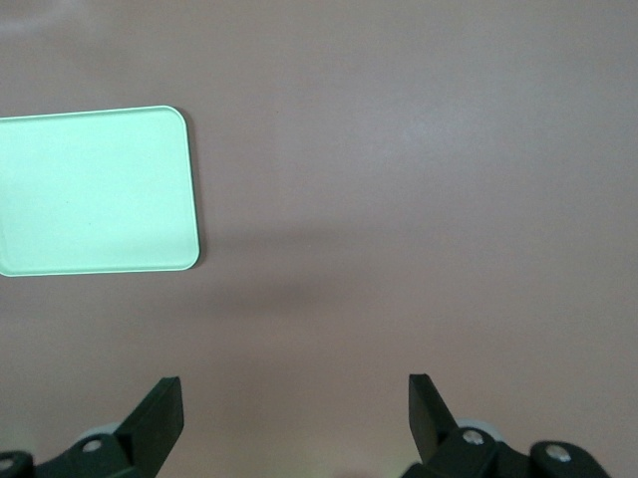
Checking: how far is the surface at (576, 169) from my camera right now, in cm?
The z-distance from the camera to the surface at (576, 169) is 57.6 cm.
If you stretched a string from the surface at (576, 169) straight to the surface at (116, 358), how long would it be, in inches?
Taking depth into account, the surface at (576, 169) and the surface at (116, 358) are 32.7 in apart.
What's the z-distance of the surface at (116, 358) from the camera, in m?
The depth of the surface at (116, 358) is 0.695 m.
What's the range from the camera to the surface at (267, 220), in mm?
Seen from the camera, the surface at (267, 220) lies at a depth of 629 mm.
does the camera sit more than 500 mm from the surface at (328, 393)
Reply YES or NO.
YES
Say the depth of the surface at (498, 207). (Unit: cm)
The distance between the lens and the surface at (498, 207) is 59.5 cm.
